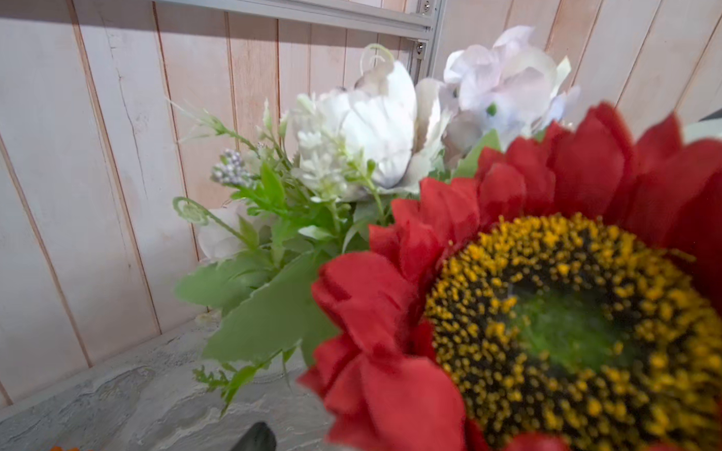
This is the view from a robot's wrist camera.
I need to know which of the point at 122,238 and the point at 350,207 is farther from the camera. The point at 122,238
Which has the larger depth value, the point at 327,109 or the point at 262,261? The point at 262,261
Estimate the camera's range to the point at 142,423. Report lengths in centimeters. 37.4 cm
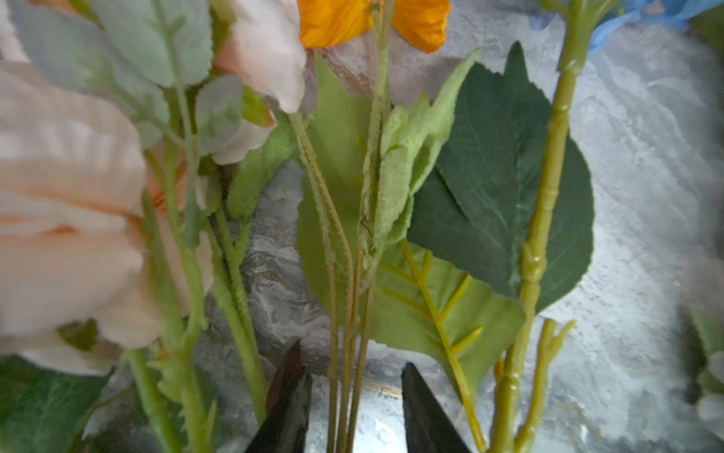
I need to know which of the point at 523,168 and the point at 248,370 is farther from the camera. The point at 523,168
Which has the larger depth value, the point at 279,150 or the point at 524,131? The point at 524,131
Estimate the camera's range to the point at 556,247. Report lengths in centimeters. 11.3 cm
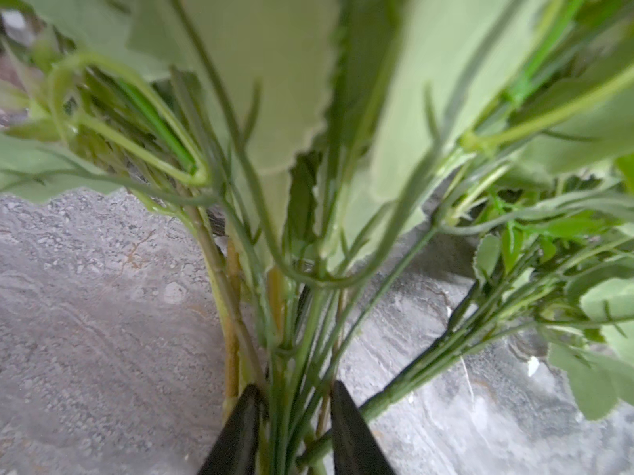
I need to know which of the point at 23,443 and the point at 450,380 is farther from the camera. The point at 450,380
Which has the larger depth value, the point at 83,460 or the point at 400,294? The point at 400,294
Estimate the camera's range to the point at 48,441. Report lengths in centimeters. 9.6 cm
